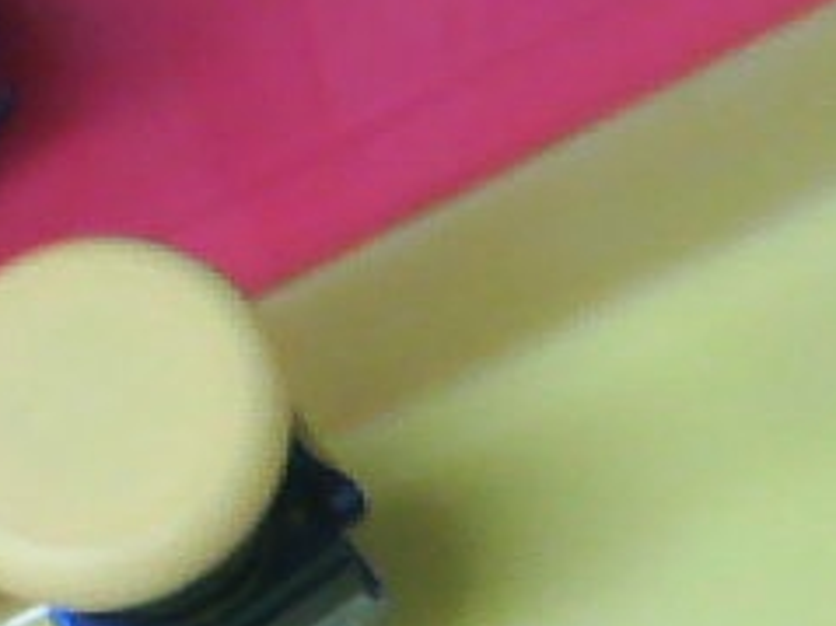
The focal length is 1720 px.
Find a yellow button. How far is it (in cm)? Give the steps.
Pixel: (99, 407)
Edges: (23, 261), (167, 595)
Size in the image = sqrt((167 - 23)^2 + (595 - 261)^2) = 364 px
Actual size ≈ 3.8 cm
Distance from the camera = focal length * actual size / size in the image = 1720 * 3.8 / 364 = 18.0 cm
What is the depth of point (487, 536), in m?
0.242
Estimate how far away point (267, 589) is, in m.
0.201
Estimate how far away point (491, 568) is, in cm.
24.1
